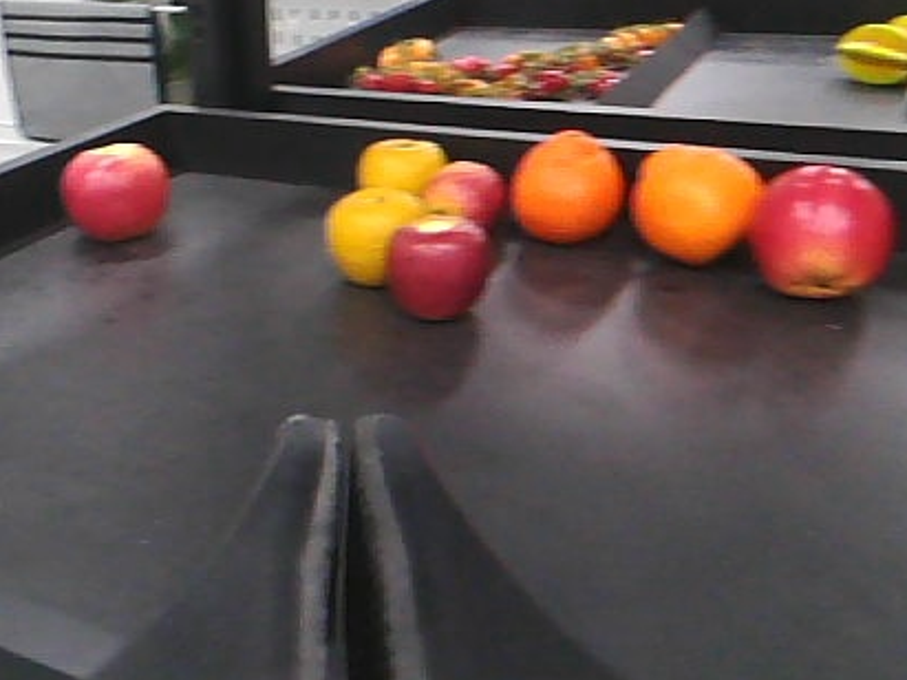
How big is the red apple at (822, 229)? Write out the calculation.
Actual span: about 9.5 cm
Edge pixels: (822, 166), (822, 296)
Span in pixels = 296 - 166 = 130 px
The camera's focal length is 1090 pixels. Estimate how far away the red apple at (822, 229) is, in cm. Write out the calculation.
Depth = focal length * actual span / span in pixels = 1090 * 9.5 / 130 = 79.7 cm
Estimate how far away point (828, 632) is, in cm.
49.1
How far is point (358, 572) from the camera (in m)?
0.10
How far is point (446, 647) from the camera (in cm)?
7.4
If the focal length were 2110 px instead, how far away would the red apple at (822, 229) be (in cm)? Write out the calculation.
Depth = focal length * actual span / span in pixels = 2110 * 9.5 / 130 = 154.2 cm
